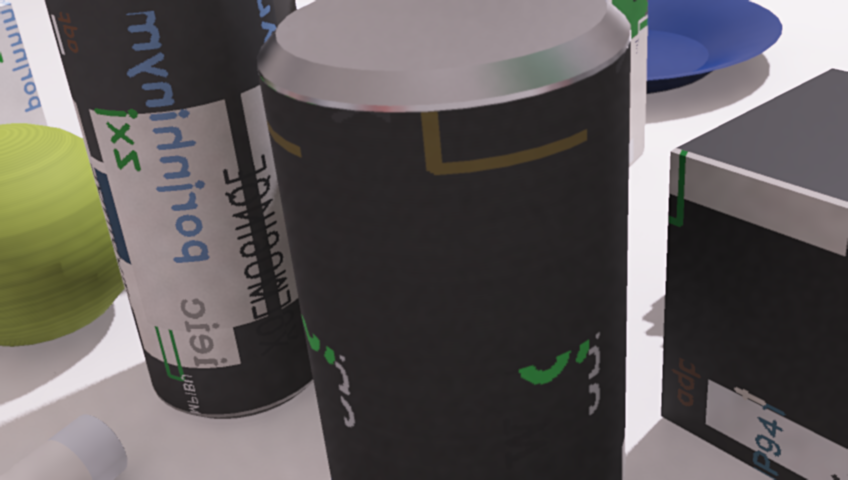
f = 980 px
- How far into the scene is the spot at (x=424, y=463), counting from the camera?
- 0.18 m.
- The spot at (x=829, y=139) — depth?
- 0.22 m.
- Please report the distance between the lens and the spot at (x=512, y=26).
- 0.16 m.
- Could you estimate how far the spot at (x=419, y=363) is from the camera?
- 0.17 m.
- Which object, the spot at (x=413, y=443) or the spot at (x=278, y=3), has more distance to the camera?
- The spot at (x=278, y=3).
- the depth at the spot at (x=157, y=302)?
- 0.25 m.
